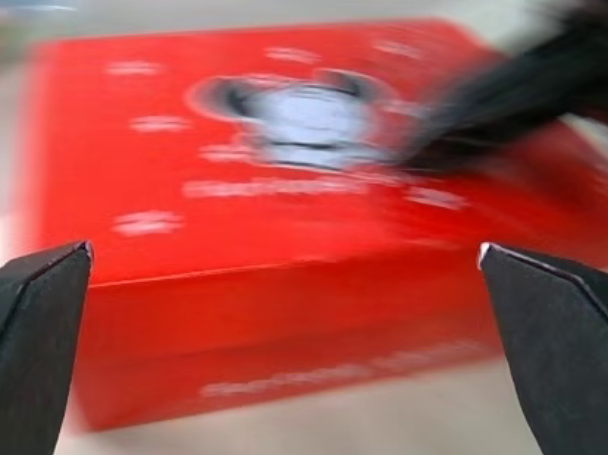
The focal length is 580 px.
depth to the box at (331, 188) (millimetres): 178
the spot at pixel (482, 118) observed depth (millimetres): 187
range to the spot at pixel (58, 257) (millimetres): 87
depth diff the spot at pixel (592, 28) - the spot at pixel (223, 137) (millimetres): -29
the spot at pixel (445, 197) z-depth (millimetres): 191
